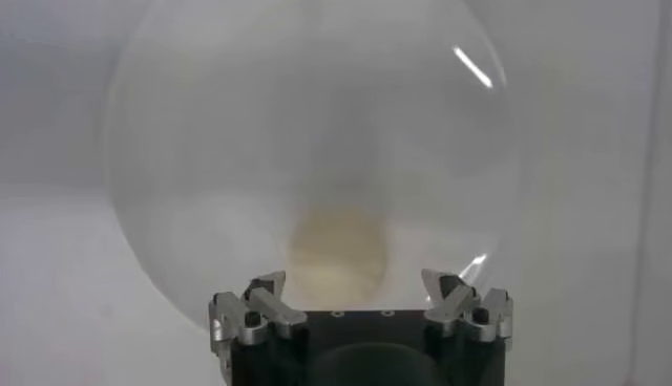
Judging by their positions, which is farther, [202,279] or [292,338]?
[202,279]

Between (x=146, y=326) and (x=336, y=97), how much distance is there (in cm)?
22.5

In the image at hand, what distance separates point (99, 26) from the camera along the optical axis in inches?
9.27

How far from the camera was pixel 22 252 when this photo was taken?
236mm

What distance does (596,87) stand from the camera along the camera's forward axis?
0.333 meters

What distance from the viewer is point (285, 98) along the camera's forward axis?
0.263 meters

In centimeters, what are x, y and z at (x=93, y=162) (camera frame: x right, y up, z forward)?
(-17.2, 2.4, 24.1)

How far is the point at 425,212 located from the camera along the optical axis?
0.982 feet

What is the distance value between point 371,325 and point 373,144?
0.538 feet

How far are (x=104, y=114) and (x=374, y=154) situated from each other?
19.8 centimetres

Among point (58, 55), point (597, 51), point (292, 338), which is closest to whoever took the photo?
point (292, 338)

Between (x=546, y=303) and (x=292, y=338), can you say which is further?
(x=546, y=303)

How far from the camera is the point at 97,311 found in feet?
0.817

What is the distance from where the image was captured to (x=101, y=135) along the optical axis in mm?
241

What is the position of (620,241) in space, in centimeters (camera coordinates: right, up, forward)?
(29.1, -4.6, 35.8)

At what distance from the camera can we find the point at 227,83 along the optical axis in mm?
252

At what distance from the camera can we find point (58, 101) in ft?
0.766

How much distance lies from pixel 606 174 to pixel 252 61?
0.352 m

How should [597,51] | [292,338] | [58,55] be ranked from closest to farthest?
[292,338]
[58,55]
[597,51]

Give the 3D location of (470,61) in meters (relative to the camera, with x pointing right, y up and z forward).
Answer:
(0.109, 0.113, 0.289)

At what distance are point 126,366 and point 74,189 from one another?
0.444 ft

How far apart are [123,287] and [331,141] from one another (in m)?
0.189

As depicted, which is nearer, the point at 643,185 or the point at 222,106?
the point at 222,106
